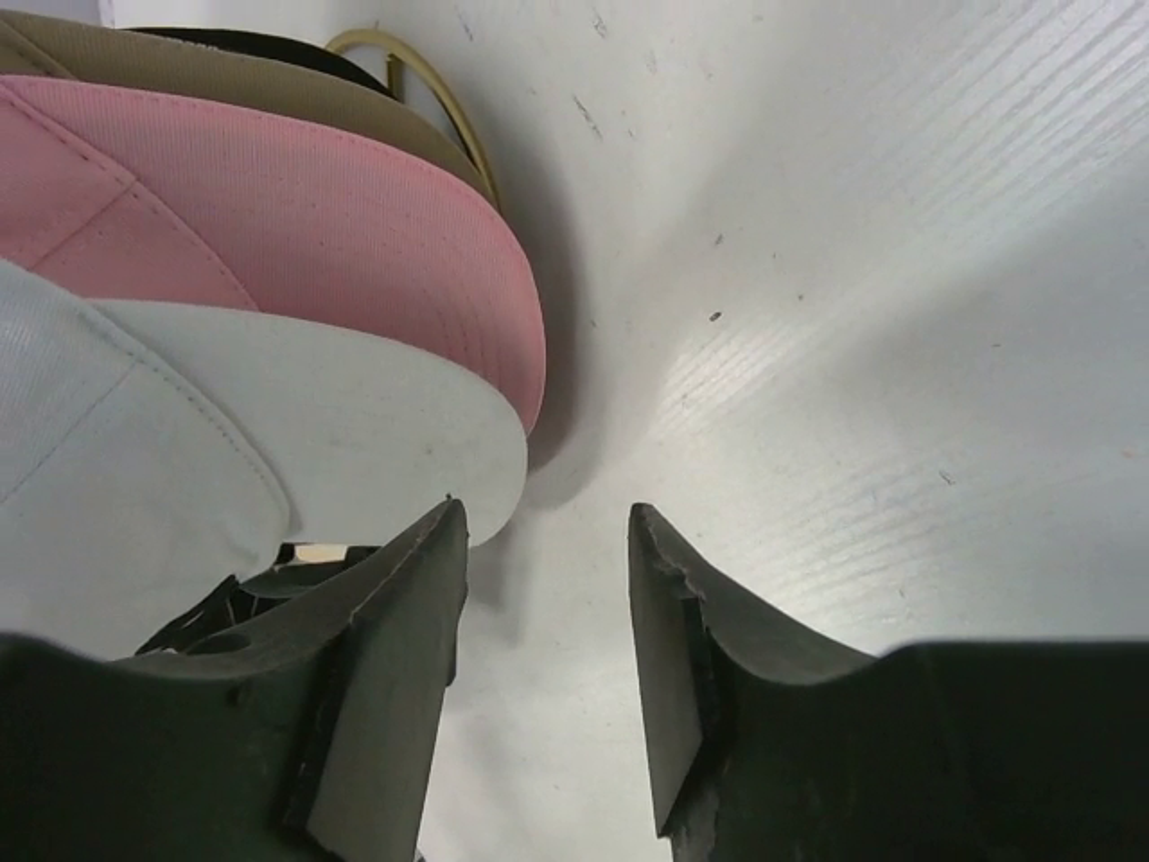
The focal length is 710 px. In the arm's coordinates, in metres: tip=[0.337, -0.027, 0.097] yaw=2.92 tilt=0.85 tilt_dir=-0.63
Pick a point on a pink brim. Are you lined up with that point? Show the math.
Pink brim: pixel (140, 196)
Spot straight below the gripper: (772, 386)
Error right in the picture ≈ -0.111 m
Error up in the picture ≈ 0.052 m
Picture right, in the arm's axes = (cos(yaw), sin(yaw)) = (cos(2.92), sin(2.92)) = (-0.976, 0.220)
Picture up, in the arm's axes = (-sin(yaw), cos(yaw)) = (-0.220, -0.976)
Move = error right × picture right + error up × picture up = -0.111 × (-0.976, 0.220) + 0.052 × (-0.220, -0.976) = (0.097, -0.075) m
Goal = tip + move = (0.337, -0.027) + (0.097, -0.075) = (0.434, -0.102) m
Distance to move = √(0.097² + (-0.075)²) = 0.123 m
Lined up (within 0.02 m)? 0.123 ≥ 0.02, so no
